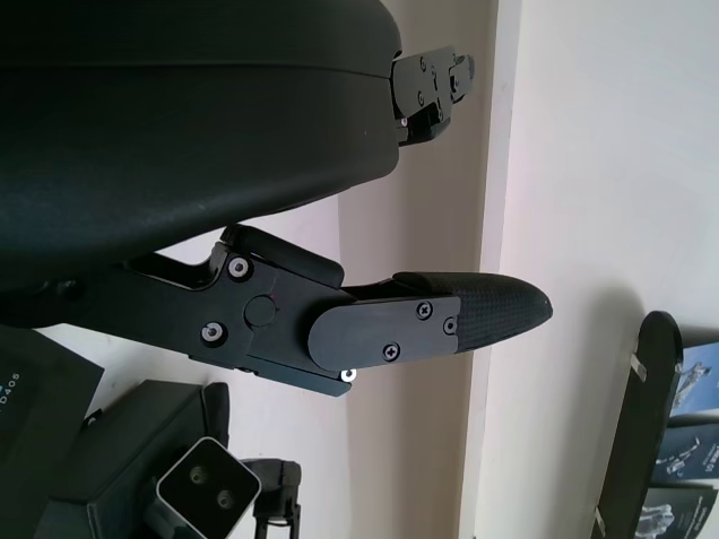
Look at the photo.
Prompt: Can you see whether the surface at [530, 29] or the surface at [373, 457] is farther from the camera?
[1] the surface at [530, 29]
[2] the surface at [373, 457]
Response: [2] the surface at [373, 457]

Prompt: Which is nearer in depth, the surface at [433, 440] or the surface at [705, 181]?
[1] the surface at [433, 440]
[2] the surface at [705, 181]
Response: [2] the surface at [705, 181]

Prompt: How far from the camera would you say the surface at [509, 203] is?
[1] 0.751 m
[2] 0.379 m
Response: [2] 0.379 m

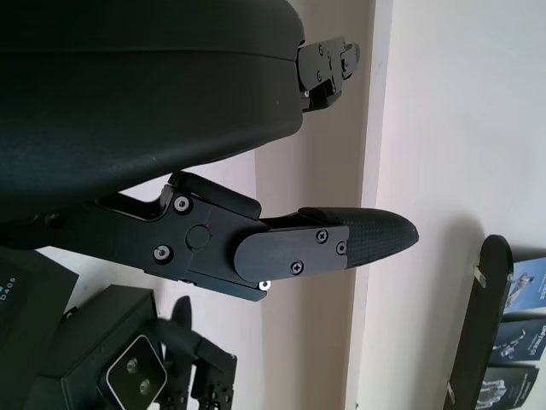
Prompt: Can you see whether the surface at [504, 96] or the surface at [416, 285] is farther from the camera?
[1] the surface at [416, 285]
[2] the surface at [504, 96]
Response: [1] the surface at [416, 285]

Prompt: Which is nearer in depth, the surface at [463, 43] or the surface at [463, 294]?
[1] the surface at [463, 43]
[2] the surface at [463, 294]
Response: [1] the surface at [463, 43]

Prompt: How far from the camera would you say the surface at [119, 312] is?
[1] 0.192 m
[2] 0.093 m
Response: [1] 0.192 m

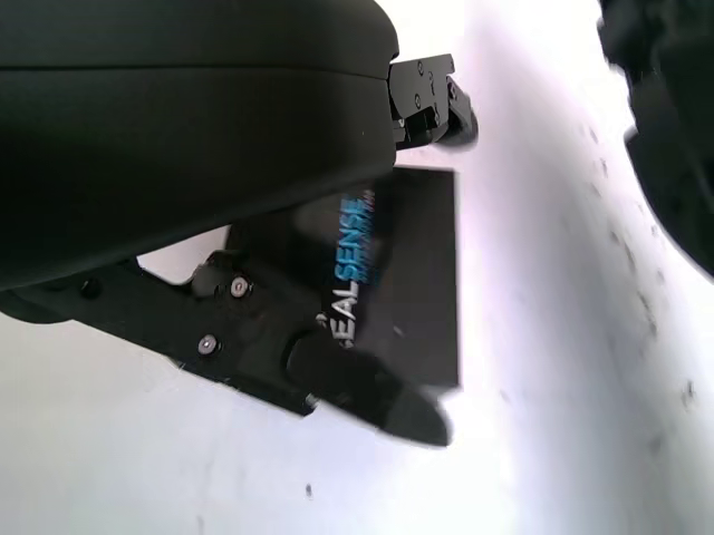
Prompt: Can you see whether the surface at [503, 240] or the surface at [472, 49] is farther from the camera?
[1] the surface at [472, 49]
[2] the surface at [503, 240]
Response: [1] the surface at [472, 49]

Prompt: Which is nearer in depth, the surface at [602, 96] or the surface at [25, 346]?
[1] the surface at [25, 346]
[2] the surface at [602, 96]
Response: [1] the surface at [25, 346]

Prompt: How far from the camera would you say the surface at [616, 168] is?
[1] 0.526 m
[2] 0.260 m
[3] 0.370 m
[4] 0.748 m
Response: [2] 0.260 m

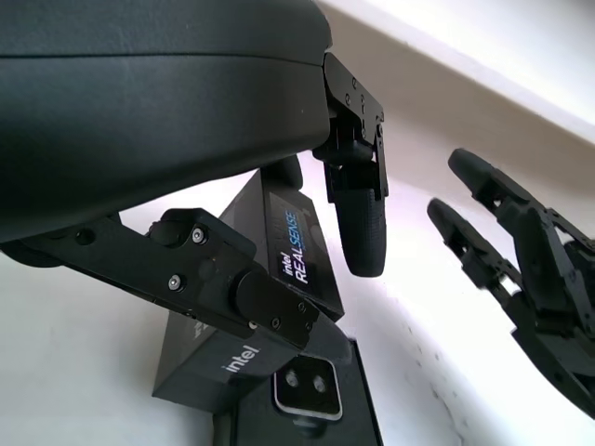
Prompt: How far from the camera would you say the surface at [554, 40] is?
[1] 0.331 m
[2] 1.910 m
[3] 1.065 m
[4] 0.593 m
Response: [1] 0.331 m

